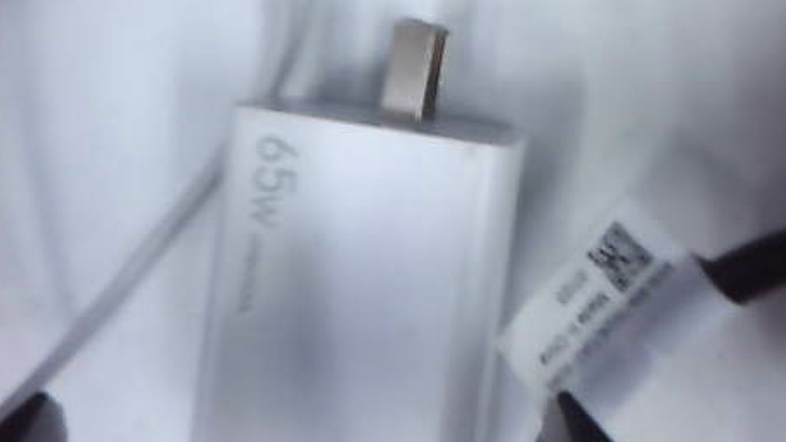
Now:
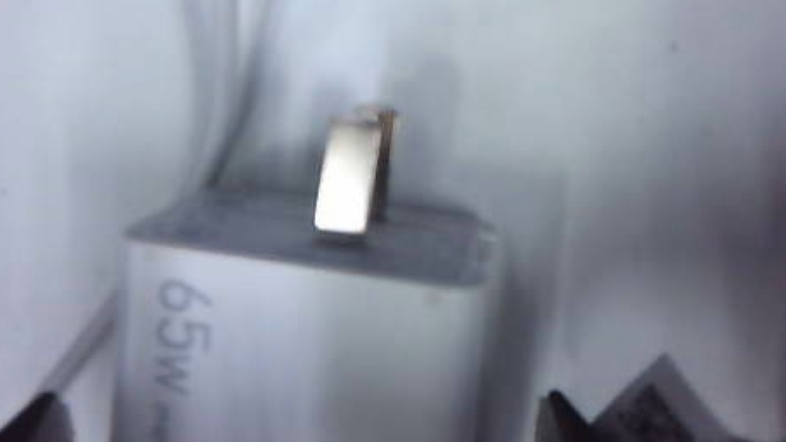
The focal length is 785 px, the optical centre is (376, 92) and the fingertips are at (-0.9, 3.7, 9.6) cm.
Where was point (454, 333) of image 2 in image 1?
[487, 180]
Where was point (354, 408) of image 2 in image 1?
[406, 239]
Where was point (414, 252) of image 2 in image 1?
[459, 129]
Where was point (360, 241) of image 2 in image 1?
[416, 121]
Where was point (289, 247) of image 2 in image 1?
[360, 119]
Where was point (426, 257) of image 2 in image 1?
[468, 131]
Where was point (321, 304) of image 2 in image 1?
[383, 156]
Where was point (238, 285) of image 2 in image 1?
[319, 141]
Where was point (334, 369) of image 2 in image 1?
[391, 208]
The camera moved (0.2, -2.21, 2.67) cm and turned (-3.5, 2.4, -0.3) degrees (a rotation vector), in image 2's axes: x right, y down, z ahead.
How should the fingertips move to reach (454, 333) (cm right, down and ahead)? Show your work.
Same point in image 1: (487, 180)
Lens distortion: small
Corrected for the turn = (487, 180) rotated by (3.5, -2.4, 0.3) degrees = (453, 132)
Shift in y = 132 - 333 = -201 px
Pixels from centre = 132 - 92 = 40 px
Depth = (focal length × move down - pixels from centre × move ahead) / shift = (785 × (-2.21) - 40 × 2.67) / (-201) = (-1734.85 - 106.8) / (-201) = -1841.65 / (-201) = 9.2 cm
Right of the camera = (x - centre x) × depth / focal length = (454 - 376) × 9.2 / 785 = 0.9 cm
Down from the camera = (y - centre y) × depth / focal length = (333 - 92) × 9.2 / 785 = 2.8 cm
Offset = (right, down, depth) - fingertips = (0.9, 2.8, 9.2) - (-0.9, 3.7, 9.6) = (1.8, -0.9, -0.4) cm
Between the fingers? maybe
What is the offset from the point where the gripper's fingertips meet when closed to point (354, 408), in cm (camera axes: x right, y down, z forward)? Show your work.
Same point in image 1: (406, 239)
Lens distortion: small
Corrected for the turn = (406, 239) rotated by (3.5, -2.4, 0.3) degrees = (372, 190)
Shift in y = 190 - 408 = -218 px
Pixels from centre = 190 - 92 = 98 px
Depth = (focal length × move down - pixels from centre × move ahead) / shift = (785 × (-2.21) - 98 × 2.67) / (-218) = (-1734.85 - 261.66) / (-218) = -1996.51 / (-218) = 9.2 cm
Right of the camera = (x - centre x) × depth / focal length = (354 - 376) × 9.2 / 785 = -0.3 cm
Down from the camera = (y - centre y) × depth / focal length = (408 - 92) × 9.2 / 785 = 3.7 cm
Offset = (right, down, depth) - fingertips = (-0.3, 3.7, 9.2) - (-0.9, 3.7, 9.6) = (0.6, 0.0, -0.4) cm
Between the fingers? yes
